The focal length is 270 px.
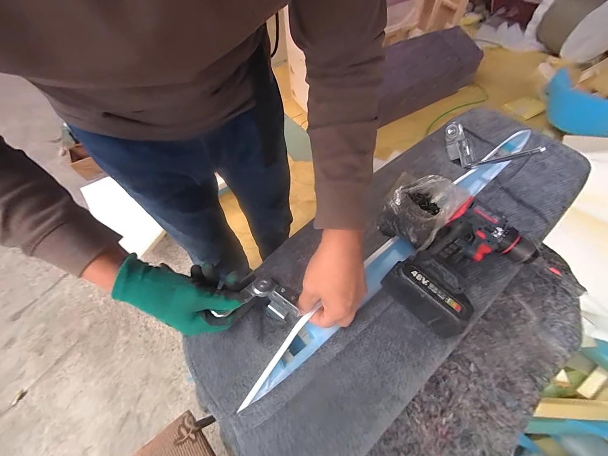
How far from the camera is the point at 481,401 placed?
1.516 ft

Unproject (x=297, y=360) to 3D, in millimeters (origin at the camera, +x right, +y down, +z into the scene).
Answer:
(-10, 193, 390)

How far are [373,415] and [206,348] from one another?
25.5 cm

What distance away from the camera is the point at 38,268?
4.208 feet

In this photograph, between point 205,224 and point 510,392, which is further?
point 205,224

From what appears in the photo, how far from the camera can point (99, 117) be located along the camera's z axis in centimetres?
38.2

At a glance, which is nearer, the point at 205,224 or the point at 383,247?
the point at 383,247

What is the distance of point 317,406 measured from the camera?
358 millimetres

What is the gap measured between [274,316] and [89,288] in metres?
1.227

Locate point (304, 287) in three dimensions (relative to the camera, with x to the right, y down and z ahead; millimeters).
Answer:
(0, 82, 367)

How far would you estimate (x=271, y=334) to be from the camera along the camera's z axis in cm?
39.5

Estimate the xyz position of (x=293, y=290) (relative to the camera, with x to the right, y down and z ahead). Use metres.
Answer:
(-0.018, 0.104, 0.443)

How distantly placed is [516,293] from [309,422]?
17.72 inches

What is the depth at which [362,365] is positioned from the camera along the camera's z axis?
0.380m

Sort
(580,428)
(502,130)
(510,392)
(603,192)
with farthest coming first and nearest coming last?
(603,192)
(580,428)
(502,130)
(510,392)

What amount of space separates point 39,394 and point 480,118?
5.659 ft

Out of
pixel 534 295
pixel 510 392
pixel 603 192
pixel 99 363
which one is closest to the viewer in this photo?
pixel 510 392

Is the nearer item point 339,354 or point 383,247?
point 339,354

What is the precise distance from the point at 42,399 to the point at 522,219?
1.613 meters

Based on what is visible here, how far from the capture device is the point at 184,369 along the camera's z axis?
1.059 metres

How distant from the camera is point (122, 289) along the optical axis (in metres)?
0.313

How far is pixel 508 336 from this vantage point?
47.6 cm

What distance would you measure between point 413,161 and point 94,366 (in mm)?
1356
